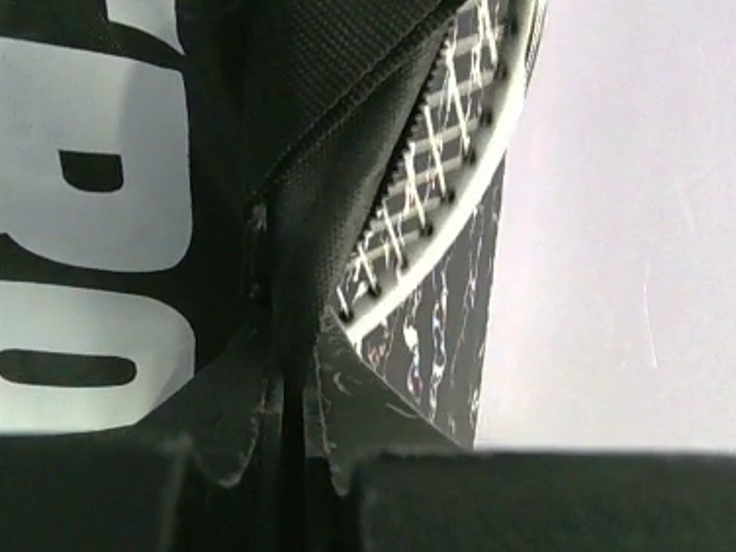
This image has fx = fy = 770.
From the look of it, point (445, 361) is 26.6 in from the camera.
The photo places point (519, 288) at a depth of 32.1 in.
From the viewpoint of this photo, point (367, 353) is 21.1 in away.
